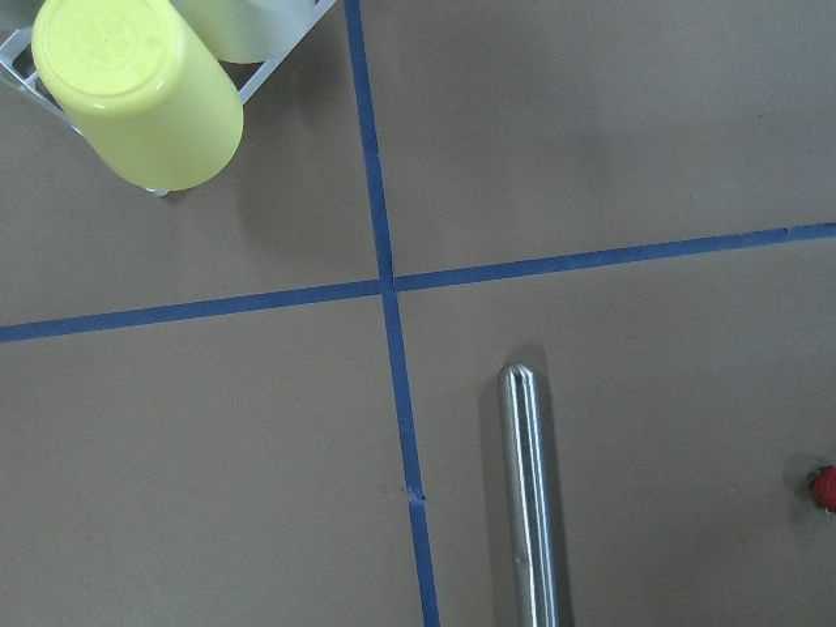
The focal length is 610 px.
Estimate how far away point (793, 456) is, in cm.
39.4
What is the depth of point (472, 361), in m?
0.389
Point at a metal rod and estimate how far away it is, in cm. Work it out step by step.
Position in the image: (517, 379)
Edges: (509, 497), (546, 494)
Size in pixels = √((546 - 509)² + (497 - 494)²) = 37 px
Physical size ≈ 2.2 cm
Distance from the camera = focal length · physical size / size in pixels = 610 · 2.2 / 37 = 36.3 cm
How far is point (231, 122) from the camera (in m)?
0.294
